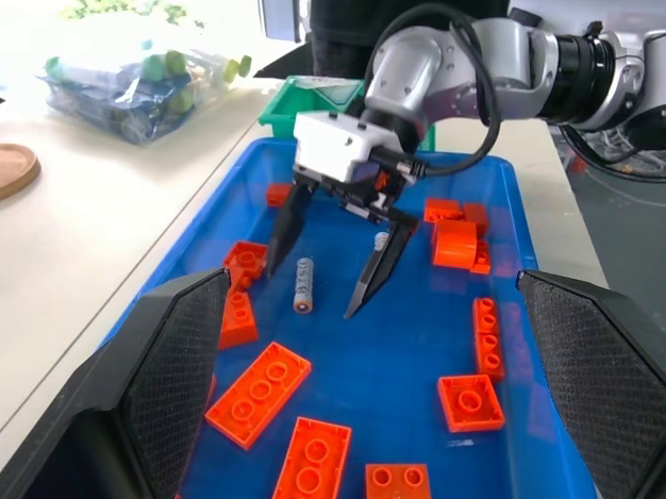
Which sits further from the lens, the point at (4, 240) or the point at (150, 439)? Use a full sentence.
Of the point at (150, 439) and the point at (4, 240), the one sitting further away is the point at (4, 240).
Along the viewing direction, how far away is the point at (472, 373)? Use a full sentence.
Measured from the camera, the point at (472, 373) is 25.7 cm away.
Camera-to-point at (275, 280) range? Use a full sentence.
The point at (275, 280) appears at a camera distance of 32.2 cm.
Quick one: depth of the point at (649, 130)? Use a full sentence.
The point at (649, 130) has a depth from the camera of 28.0 cm.
